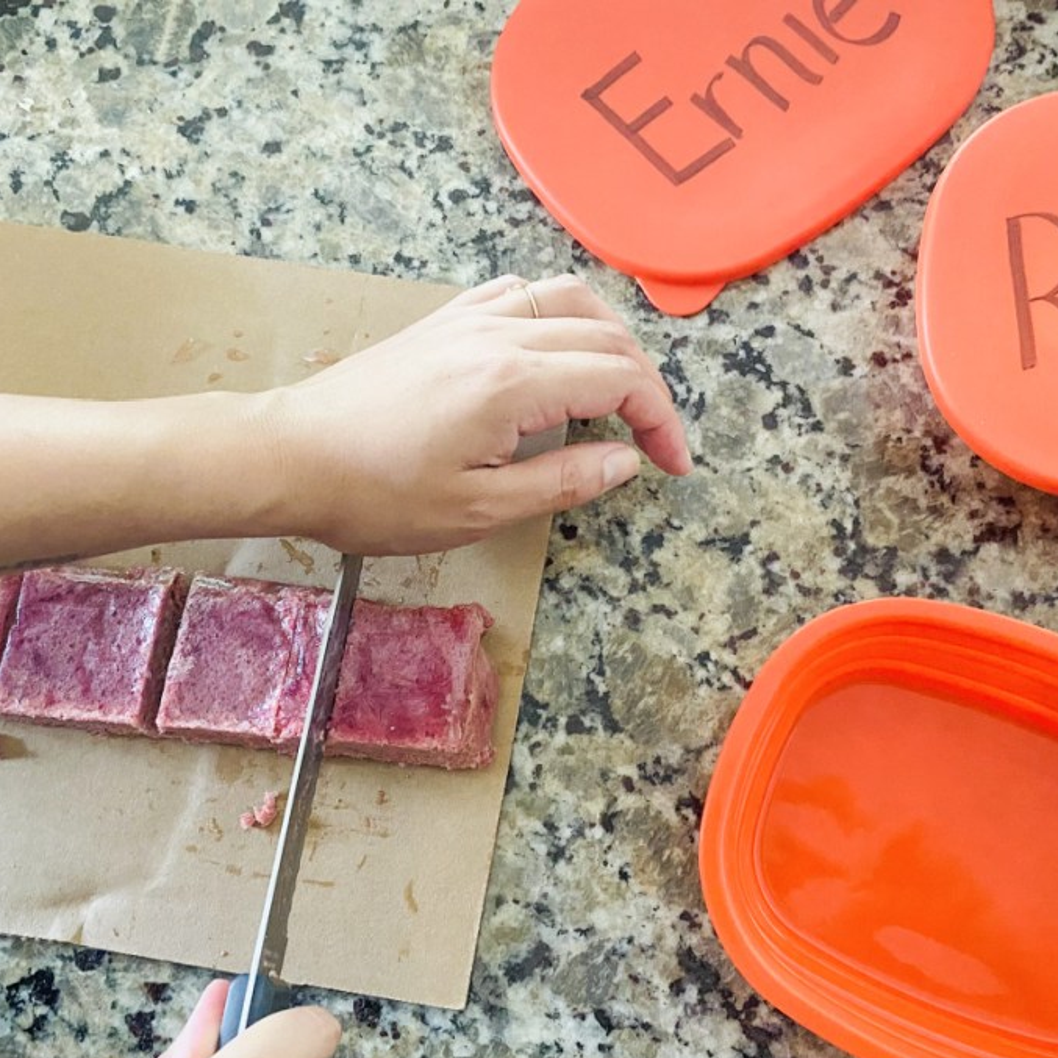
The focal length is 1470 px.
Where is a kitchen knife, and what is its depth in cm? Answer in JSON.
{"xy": [293, 822], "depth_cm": 52.6}
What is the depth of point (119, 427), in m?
0.512
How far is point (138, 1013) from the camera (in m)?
0.561
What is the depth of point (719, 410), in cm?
60.7
